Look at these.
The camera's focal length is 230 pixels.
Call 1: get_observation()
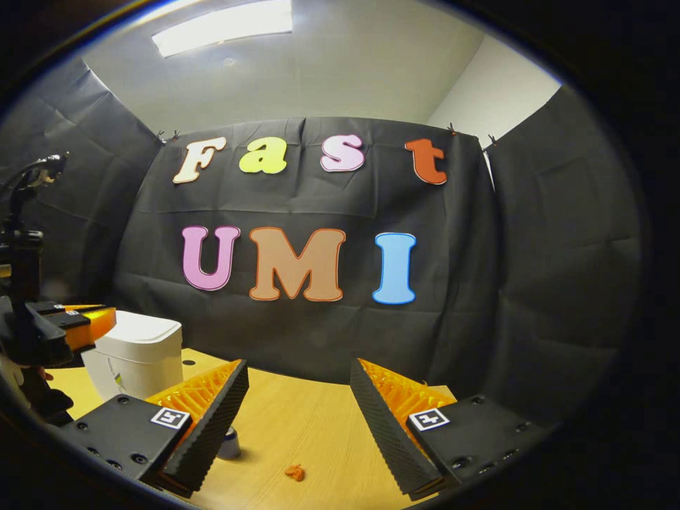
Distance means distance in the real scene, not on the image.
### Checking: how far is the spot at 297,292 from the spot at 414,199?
approx. 61.6 centimeters

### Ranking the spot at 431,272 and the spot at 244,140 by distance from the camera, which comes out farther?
the spot at 244,140

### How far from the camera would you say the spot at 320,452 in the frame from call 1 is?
approx. 31.3 centimeters

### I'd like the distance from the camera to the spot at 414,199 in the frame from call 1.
approx. 88.2 centimeters

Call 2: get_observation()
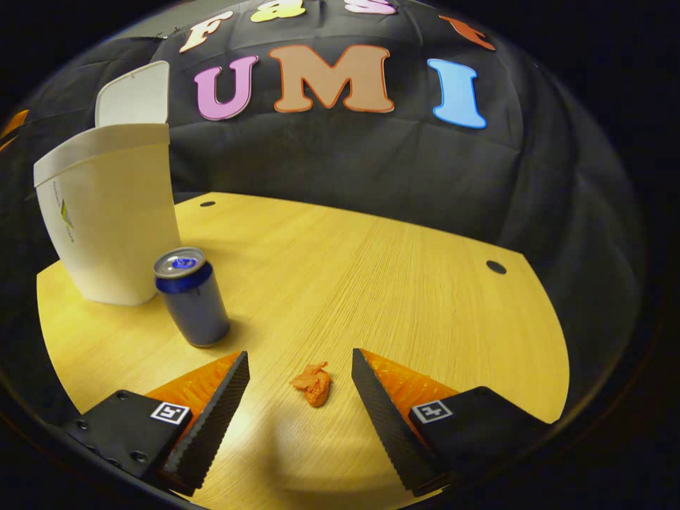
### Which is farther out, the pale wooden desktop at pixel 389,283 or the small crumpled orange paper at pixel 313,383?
the pale wooden desktop

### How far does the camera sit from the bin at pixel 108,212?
approx. 16.0 centimeters

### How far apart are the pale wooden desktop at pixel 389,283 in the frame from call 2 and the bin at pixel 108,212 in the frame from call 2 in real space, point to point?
approx. 39.3 centimeters

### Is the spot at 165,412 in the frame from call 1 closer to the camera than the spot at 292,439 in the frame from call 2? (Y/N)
Y

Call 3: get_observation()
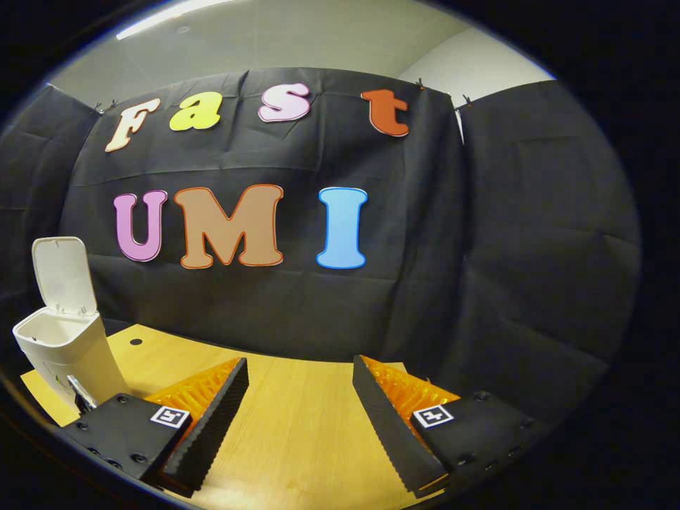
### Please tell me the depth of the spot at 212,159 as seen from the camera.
approx. 65.8 centimeters

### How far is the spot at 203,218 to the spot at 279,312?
approx. 44.3 centimeters

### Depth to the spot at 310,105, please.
approx. 68.2 centimeters

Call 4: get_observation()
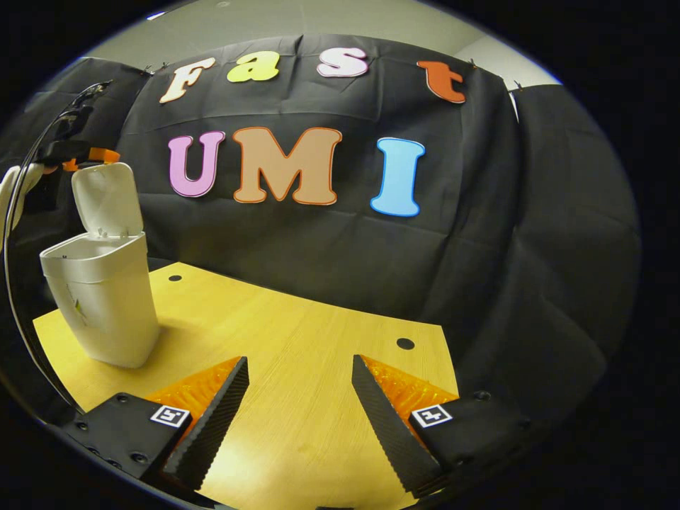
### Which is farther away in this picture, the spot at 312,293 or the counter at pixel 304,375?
the spot at 312,293

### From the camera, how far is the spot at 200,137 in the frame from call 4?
approx. 68.6 centimeters

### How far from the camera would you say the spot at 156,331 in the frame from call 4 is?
approx. 38.2 centimeters

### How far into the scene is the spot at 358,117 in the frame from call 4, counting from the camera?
approx. 64.4 centimeters

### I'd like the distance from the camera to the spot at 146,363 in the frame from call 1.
approx. 23.3 centimeters

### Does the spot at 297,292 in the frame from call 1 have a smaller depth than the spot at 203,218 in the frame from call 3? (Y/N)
N

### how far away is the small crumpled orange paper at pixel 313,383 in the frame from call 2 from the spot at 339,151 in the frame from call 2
approx. 67.0 centimeters

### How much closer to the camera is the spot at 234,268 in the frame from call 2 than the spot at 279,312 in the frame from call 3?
40.0 centimeters

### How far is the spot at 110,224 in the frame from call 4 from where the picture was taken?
approx. 30.5 centimeters

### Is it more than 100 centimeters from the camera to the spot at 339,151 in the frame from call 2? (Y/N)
N

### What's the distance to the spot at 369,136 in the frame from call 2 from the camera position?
approx. 59.4 centimeters

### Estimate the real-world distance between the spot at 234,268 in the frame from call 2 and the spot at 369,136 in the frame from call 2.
approx. 55.2 centimeters

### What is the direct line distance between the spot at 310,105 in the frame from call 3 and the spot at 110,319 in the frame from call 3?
approx. 136.2 centimeters

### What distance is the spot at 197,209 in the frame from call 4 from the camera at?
approx. 77.6 centimeters

